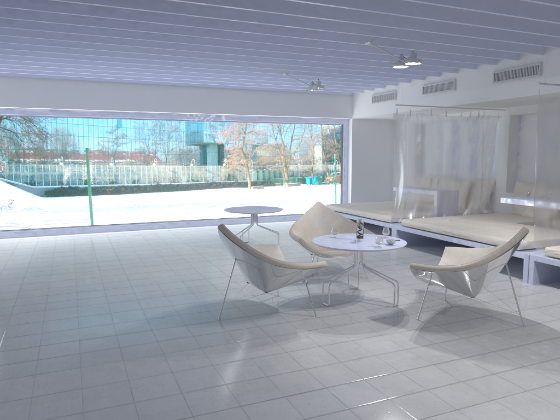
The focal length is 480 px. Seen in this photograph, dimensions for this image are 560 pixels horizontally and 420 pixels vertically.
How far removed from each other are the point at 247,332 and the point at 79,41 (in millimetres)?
3527

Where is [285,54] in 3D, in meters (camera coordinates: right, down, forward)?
(0.07, -1.90, 5.92)

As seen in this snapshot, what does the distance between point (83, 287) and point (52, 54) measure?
9.75ft

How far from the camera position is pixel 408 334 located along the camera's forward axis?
11.5 feet

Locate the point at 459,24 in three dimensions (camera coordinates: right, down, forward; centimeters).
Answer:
(176, -181, 474)

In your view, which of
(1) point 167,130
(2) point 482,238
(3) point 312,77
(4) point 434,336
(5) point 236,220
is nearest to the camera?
(4) point 434,336

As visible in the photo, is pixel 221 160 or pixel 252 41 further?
pixel 221 160

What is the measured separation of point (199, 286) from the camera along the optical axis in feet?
15.7

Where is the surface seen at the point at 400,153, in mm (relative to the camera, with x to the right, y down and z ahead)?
(1689, -793, 6791)

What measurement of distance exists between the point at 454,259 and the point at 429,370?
155 centimetres

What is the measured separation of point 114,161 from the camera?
9.62 m

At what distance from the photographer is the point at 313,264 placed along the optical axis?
12.1ft

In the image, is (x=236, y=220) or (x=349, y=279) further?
(x=236, y=220)

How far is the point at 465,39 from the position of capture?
5.23 m

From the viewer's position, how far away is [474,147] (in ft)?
23.9

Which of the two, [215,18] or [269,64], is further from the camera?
[269,64]

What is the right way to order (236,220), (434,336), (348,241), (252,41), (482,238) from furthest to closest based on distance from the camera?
(236,220) > (482,238) > (252,41) > (348,241) > (434,336)

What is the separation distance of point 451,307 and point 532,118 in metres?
4.46

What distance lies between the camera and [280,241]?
23.8 ft

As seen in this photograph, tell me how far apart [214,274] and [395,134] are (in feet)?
10.7

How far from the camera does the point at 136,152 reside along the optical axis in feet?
32.0

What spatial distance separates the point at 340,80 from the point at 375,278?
391 cm

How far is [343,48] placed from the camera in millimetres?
5437
